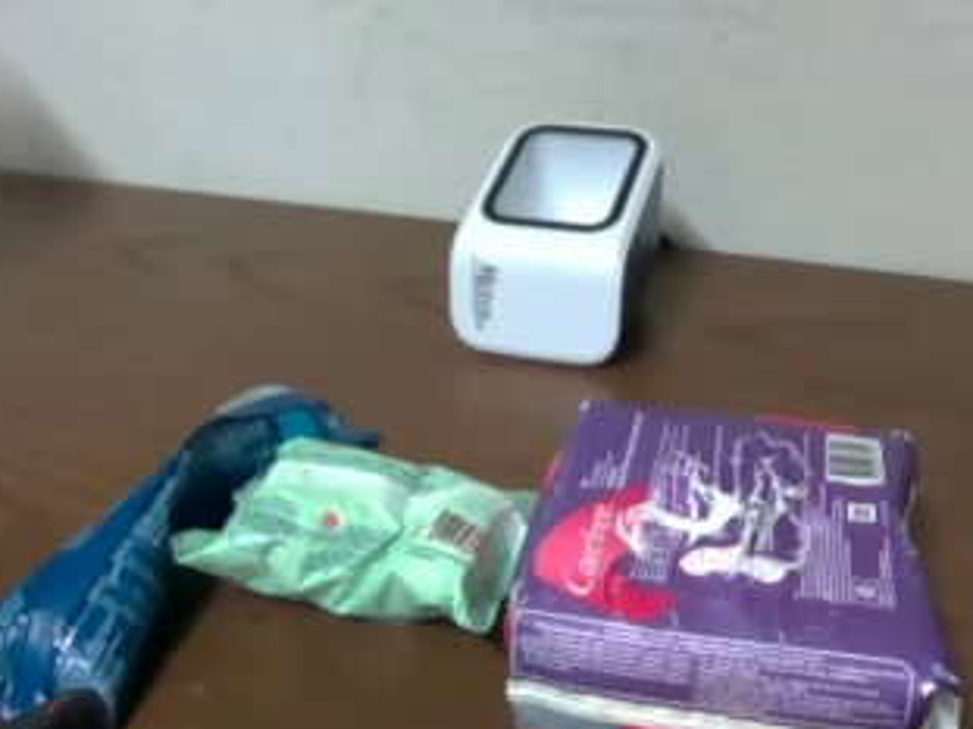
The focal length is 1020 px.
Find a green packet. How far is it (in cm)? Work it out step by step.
Position in the image: (373, 536)
Opposite edges: (331, 612), (369, 451)
Size in pixels = sqrt((369 - 331)^2 + (612 - 451)^2) = 165 px
Real size ≈ 5.9 cm
Depth = focal length * real size / size in pixels = 1020 * 5.9 / 165 = 36.5 cm
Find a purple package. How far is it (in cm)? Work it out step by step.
Position in the image: (724, 630)
Opposite edges: (522, 552), (936, 620)
Size in pixels = sqrt((936 - 522)^2 + (620 - 552)^2) = 420 px
Real size ≈ 11.6 cm
Depth = focal length * real size / size in pixels = 1020 * 11.6 / 420 = 28.2 cm
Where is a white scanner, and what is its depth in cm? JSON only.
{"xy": [555, 239], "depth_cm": 47.7}
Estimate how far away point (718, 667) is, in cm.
26.8
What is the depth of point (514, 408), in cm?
47.1
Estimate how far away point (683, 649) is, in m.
0.269
